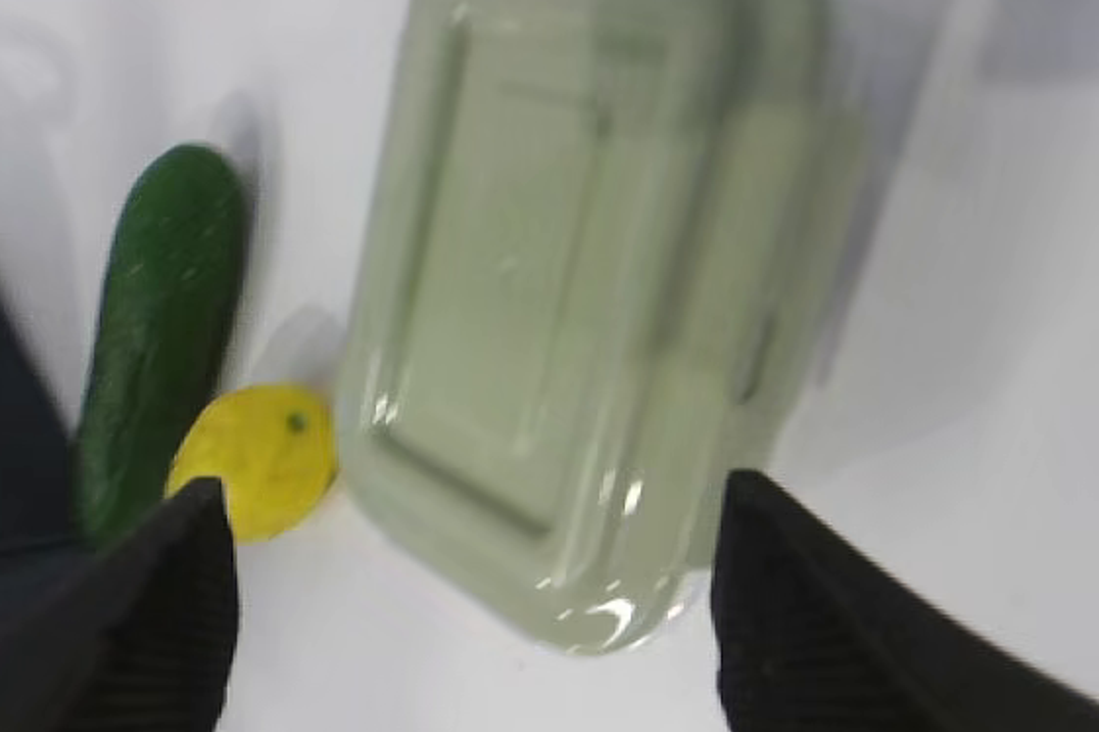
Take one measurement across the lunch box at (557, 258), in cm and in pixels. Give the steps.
Actual size ≈ 10.2 cm
Edges: (368, 224), (827, 307)
Apparent size = √((827 - 368)² + (307 - 224)²) = 466 px
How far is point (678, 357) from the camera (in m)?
0.172
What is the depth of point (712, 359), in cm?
17.0
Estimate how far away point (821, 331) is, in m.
0.211
